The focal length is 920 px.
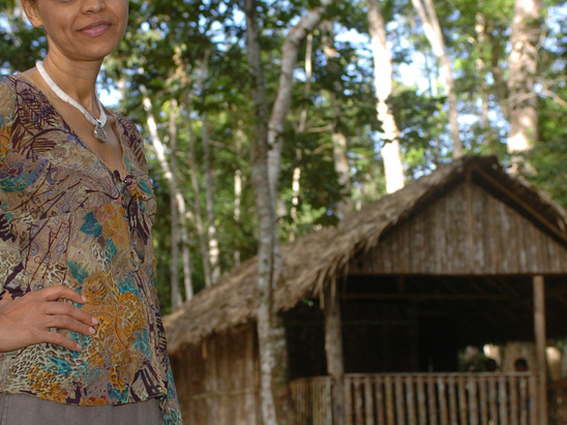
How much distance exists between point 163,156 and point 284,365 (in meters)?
10.7

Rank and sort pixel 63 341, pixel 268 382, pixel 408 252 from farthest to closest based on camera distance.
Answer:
pixel 408 252 → pixel 268 382 → pixel 63 341

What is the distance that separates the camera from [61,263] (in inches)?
60.3

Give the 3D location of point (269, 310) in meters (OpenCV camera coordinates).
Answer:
(-0.15, 1.03, 9.64)

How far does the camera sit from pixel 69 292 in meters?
1.48

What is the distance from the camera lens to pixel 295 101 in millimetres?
12074

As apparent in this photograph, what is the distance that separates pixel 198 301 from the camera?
16642 mm

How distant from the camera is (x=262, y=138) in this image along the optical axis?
9.47 m

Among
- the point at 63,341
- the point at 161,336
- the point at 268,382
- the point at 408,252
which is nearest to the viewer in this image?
the point at 63,341

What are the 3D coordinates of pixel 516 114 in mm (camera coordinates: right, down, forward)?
(4374, -1840, 17513)

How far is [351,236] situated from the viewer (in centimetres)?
1104

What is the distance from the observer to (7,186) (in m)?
1.56

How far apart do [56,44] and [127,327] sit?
56 cm

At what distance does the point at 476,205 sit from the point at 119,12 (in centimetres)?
1052

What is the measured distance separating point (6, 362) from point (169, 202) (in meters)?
17.7

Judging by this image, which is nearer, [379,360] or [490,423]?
[490,423]

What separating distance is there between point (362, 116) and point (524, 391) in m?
4.41

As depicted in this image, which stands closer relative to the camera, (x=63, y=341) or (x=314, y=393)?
(x=63, y=341)

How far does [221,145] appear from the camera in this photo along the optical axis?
21091mm

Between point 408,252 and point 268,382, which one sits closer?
point 268,382

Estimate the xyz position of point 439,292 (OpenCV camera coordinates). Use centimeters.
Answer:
(251, 129, 1492)

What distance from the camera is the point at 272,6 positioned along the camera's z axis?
1033 centimetres

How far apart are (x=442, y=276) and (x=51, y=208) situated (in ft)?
42.5
